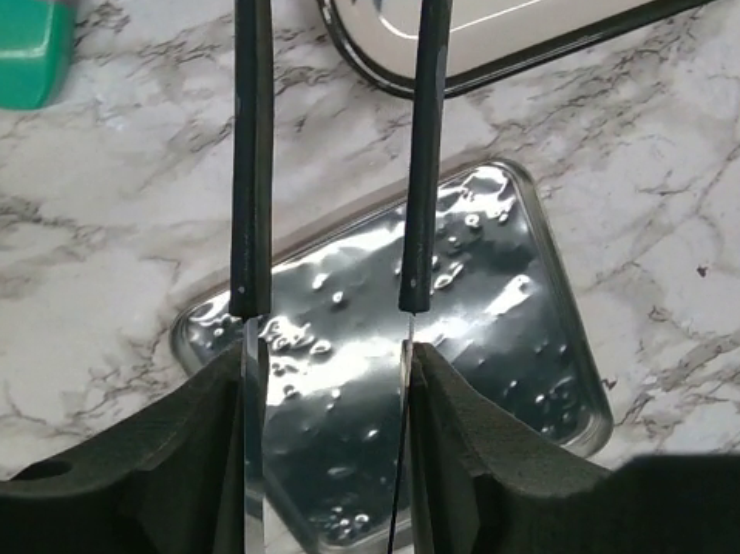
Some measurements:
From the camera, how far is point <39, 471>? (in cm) 7.1cm
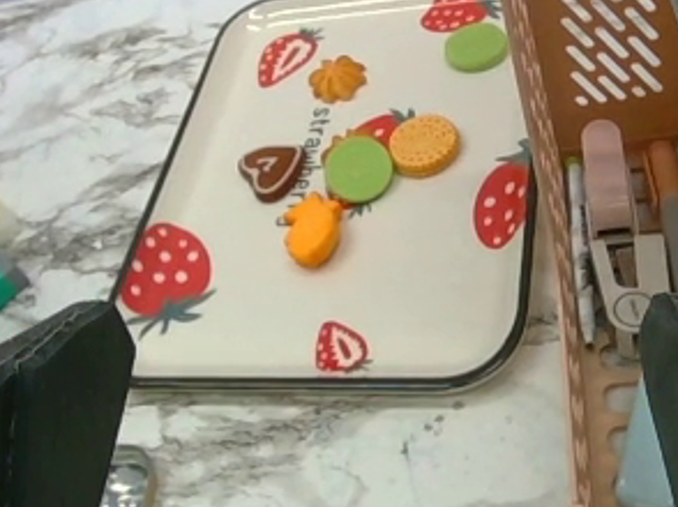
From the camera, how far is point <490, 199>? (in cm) 55.0cm
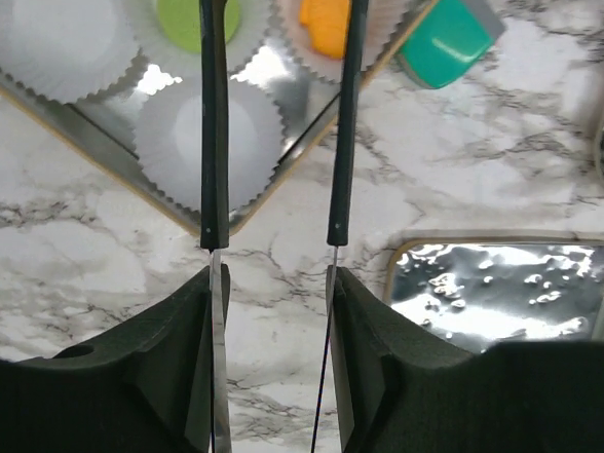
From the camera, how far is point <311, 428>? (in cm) 33.3cm
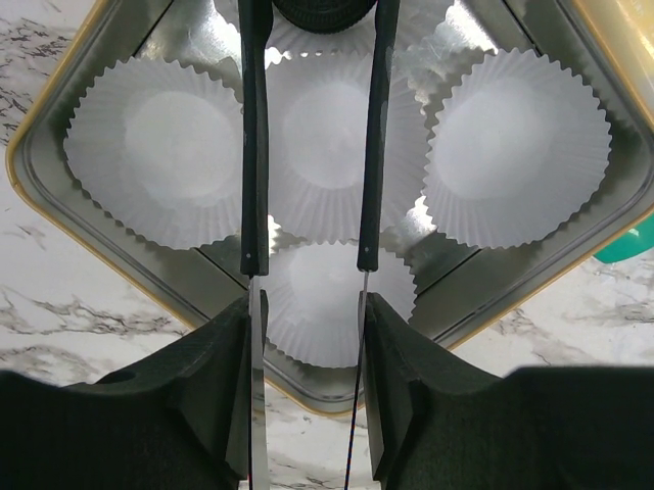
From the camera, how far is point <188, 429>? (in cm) 6.4cm
